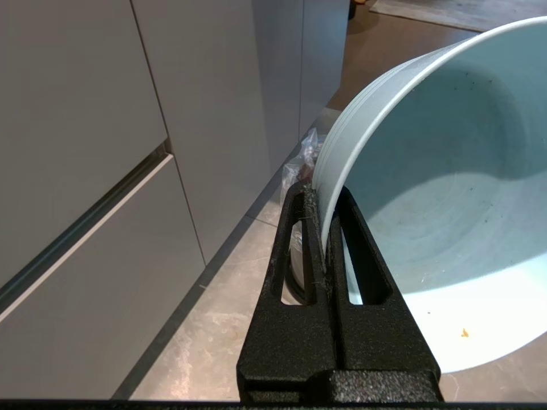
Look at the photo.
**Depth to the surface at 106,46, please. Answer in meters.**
~0.408 meters

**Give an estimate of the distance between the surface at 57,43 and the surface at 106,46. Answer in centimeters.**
~5.9 centimeters

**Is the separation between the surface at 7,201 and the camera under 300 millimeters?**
No

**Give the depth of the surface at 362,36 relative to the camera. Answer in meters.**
~1.793 meters

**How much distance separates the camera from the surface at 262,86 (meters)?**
~0.771 meters

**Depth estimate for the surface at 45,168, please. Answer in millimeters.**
~390 millimeters

